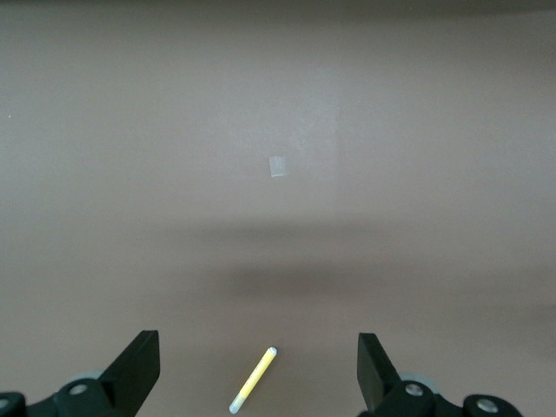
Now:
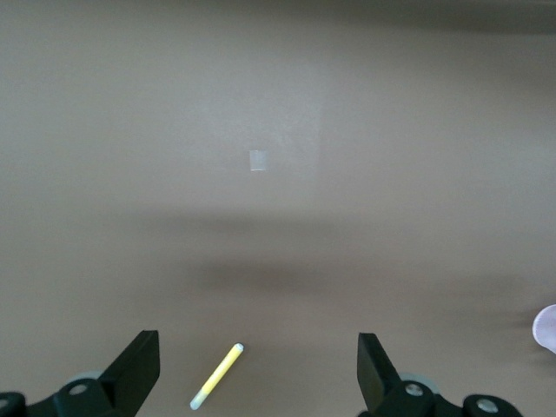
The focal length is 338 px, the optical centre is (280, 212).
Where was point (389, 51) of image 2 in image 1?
[401, 45]
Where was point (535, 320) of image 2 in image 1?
out of view
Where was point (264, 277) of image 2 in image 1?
[292, 280]
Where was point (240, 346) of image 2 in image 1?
[273, 349]
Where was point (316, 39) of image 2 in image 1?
[326, 42]
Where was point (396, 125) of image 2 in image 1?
[415, 119]
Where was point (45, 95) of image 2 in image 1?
[78, 122]
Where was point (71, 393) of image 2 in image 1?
on the gripper
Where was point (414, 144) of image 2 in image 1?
[436, 136]
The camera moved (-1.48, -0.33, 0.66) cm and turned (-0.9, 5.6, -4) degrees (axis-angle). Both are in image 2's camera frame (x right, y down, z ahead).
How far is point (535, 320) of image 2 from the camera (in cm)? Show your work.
In image 1: out of view, so can't triangulate
Depth by eye ≈ 57.5 cm
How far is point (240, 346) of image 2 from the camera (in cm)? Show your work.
In image 1: (273, 349)
Lens distortion: small
Corrected for the turn = (273, 349) rotated by (0.9, -5.6, 4) degrees = (231, 342)
Disparity in x = 231 − 240 = -9 px, too small to triangulate
Depth by eye ≈ 54.3 cm
